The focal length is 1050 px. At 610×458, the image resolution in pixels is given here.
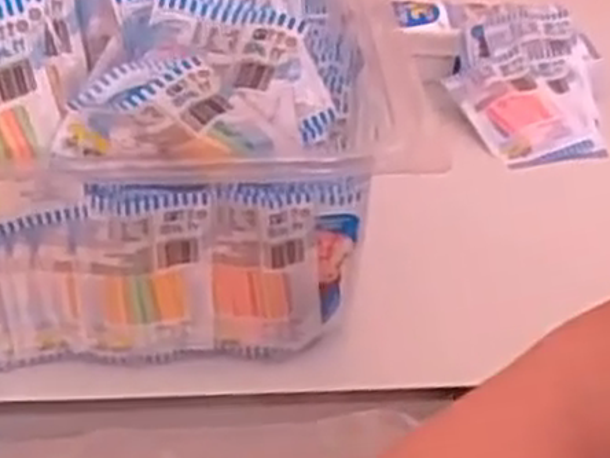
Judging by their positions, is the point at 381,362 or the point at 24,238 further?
the point at 381,362

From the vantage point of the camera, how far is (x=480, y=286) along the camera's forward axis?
3.634ft

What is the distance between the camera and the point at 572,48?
2.552ft

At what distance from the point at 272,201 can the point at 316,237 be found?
0.029 meters

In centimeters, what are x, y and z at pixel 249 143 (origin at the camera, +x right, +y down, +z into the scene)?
(-2.4, -3.7, 45.5)

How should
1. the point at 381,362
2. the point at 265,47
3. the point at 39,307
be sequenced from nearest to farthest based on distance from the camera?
the point at 265,47
the point at 39,307
the point at 381,362

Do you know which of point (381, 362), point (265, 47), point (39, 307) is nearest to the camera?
point (265, 47)

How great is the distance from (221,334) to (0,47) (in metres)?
0.181

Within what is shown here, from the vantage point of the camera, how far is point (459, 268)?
1.105 metres

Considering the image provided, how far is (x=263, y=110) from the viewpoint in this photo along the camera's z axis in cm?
45.3

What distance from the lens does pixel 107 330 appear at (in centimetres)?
51.2

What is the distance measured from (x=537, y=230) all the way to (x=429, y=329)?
0.503ft

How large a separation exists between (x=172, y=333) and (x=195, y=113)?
136mm

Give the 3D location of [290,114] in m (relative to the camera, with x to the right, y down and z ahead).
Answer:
(-0.006, -0.050, 0.458)

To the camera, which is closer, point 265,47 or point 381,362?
point 265,47

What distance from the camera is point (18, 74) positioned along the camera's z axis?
432mm

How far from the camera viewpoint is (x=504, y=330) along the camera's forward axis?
3.635 feet

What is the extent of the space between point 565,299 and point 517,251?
0.072 meters

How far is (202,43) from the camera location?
0.424 meters

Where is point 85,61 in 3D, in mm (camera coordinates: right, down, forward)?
(-96, -73, 451)

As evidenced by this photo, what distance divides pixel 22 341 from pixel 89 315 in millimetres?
38

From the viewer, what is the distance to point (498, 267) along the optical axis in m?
1.110

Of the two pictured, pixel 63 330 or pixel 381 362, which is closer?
pixel 63 330
